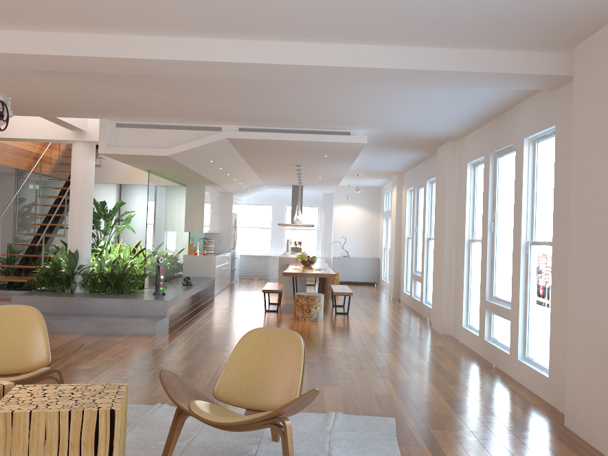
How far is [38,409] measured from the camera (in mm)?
2735

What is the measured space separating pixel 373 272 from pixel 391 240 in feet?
10.3

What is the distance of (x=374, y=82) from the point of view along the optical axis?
5.06 m

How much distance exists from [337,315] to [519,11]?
6.95m

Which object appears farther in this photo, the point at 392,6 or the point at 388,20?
the point at 388,20

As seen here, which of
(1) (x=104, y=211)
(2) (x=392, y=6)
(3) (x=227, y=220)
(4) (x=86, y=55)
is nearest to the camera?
(2) (x=392, y=6)

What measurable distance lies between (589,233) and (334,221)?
13.0 m

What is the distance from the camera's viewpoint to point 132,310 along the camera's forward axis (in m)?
8.26

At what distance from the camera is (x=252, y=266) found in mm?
17575

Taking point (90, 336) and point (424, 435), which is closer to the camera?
point (424, 435)

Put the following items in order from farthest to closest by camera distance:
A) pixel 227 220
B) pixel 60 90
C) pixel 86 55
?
pixel 227 220 → pixel 60 90 → pixel 86 55

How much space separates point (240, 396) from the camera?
367cm

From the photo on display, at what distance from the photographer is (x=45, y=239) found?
1013 centimetres

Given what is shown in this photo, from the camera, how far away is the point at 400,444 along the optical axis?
3.94 m

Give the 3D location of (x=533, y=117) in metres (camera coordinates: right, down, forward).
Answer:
(2.13, -1.03, 5.61)

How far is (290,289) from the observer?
1281cm

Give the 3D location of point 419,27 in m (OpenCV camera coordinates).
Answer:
(0.80, -1.39, 4.19)

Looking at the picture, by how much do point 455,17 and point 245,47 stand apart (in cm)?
159

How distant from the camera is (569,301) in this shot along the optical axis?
14.6ft

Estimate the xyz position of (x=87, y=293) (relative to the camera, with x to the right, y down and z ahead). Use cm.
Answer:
(-310, 94, 880)

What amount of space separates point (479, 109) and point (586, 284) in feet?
8.90

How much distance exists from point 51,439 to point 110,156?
5824mm

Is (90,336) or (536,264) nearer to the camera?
(536,264)
